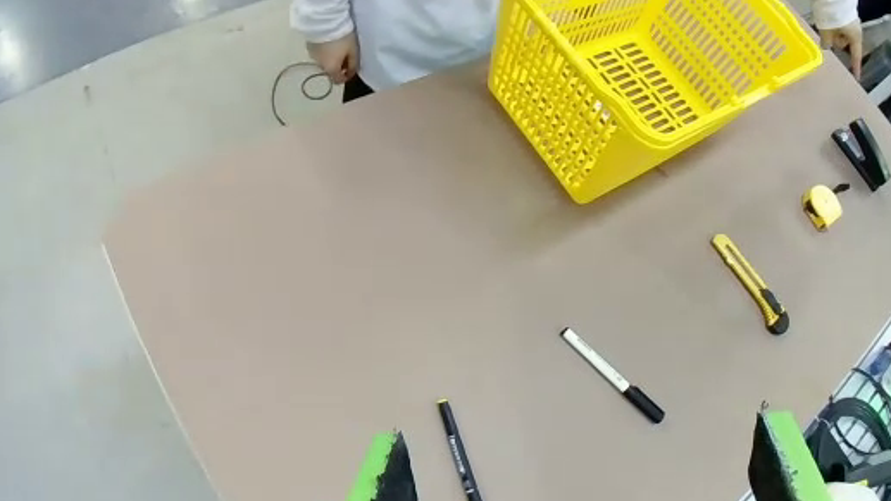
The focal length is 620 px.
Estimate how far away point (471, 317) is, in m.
0.60
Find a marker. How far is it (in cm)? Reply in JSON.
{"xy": [635, 393], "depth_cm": 61.2}
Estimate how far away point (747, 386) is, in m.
0.67
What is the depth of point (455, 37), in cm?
76.4
